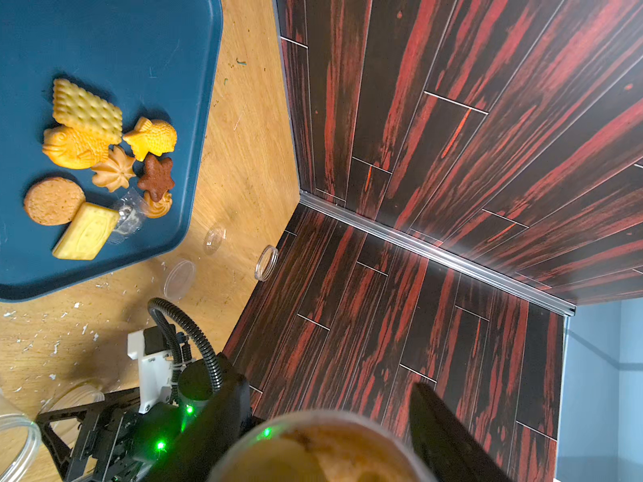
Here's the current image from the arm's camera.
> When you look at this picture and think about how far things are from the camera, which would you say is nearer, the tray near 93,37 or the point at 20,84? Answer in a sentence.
Comparing how far the tray near 93,37 and the point at 20,84 are from the camera, the nearer is the point at 20,84.
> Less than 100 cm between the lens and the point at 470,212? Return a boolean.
true
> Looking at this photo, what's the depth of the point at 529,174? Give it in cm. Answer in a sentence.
From the lens, the point at 529,174 is about 50.7 cm away.
